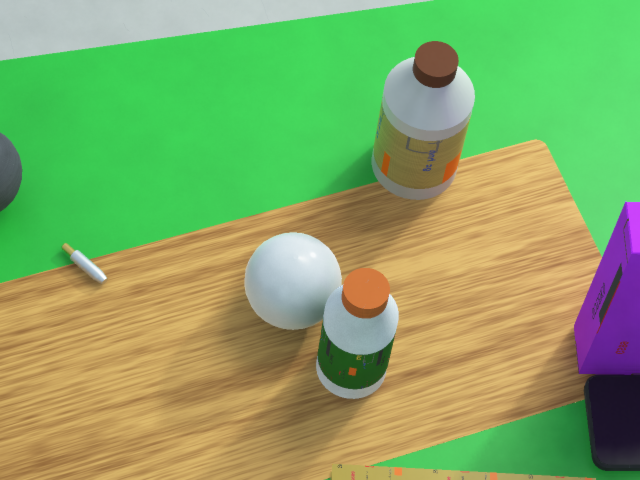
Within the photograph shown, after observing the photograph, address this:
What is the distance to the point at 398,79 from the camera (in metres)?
1.24

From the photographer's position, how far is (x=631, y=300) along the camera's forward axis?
115.7 cm

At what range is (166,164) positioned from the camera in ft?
4.31

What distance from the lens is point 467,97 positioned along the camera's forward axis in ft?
4.08

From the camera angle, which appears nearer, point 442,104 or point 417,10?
point 442,104

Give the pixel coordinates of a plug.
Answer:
[85, 264]

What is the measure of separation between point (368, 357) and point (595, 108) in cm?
31.5

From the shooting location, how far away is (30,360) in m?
1.23

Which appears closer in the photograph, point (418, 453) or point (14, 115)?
point (418, 453)

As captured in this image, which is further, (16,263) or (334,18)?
(334,18)

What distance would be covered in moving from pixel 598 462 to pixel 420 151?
9.71 inches

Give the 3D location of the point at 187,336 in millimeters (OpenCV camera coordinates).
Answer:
(-92, 67, 1243)

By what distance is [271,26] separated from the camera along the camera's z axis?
138.4cm

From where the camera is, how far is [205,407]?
121.7 centimetres

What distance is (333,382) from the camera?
1215 mm

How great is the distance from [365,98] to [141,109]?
16.8 cm

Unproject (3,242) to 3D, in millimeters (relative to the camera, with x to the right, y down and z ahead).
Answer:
(-224, 2, 1270)

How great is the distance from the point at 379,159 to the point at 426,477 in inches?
9.60

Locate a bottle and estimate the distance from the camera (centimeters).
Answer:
(422, 123), 123.3 centimeters
